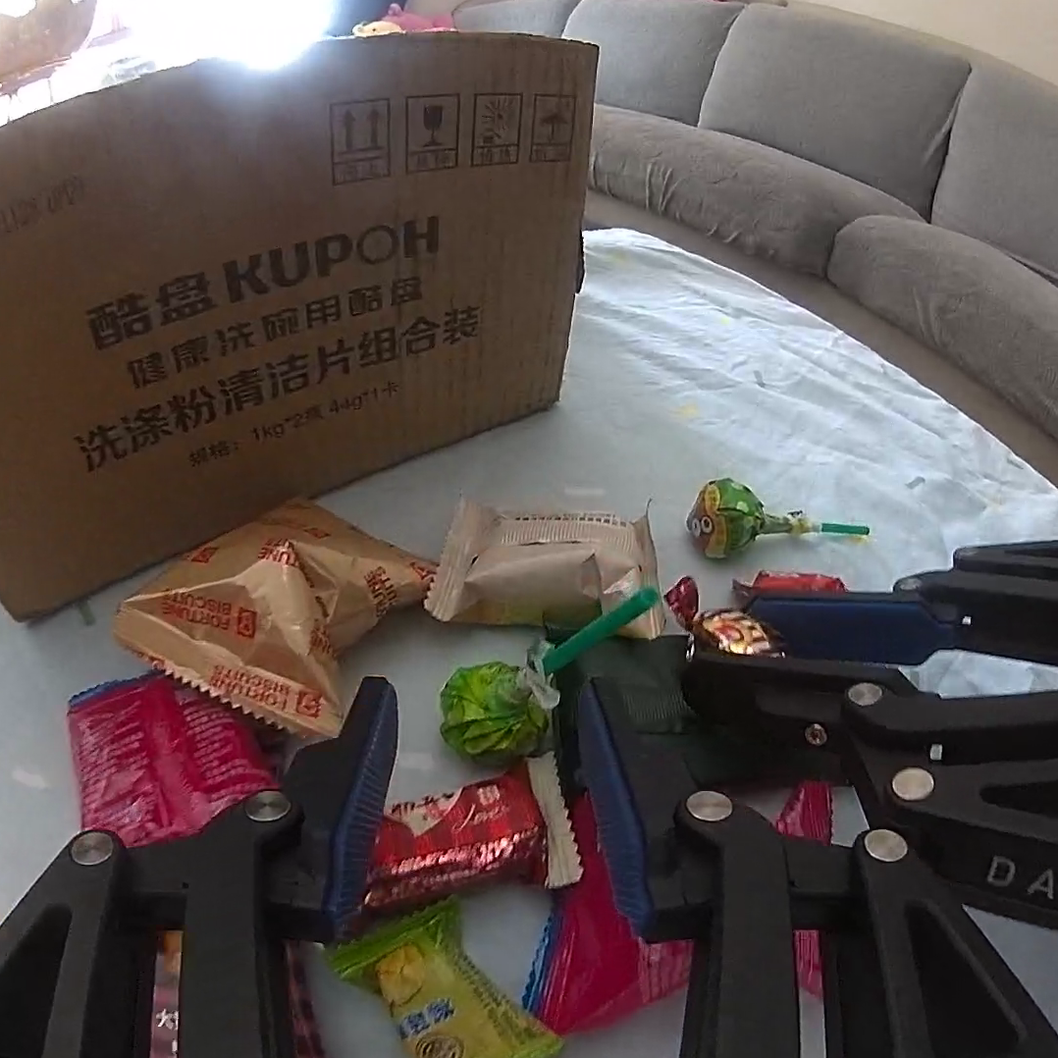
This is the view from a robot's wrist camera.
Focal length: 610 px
Q1. Hey, quick one: which is bigger in the real world, the green candy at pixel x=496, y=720 or the brown biscuit packet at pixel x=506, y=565?
A1. the brown biscuit packet

Q2. in the frame, does the brown cardboard box at pixel x=185, y=299 sit left or right of the green candy?
A2. left

Q3. From the camera's view, to reach the brown cardboard box at pixel x=185, y=299, which way must the brown biscuit packet travel horizontally?
A3. left

Q4. Considering only the image's vertical axis, to reach the brown cardboard box at pixel x=185, y=299, which way does the brown biscuit packet need to move?
A4. up

Q5. Should the green candy go down or up in the frame in order to reach the brown cardboard box at pixel x=185, y=299?
A5. up

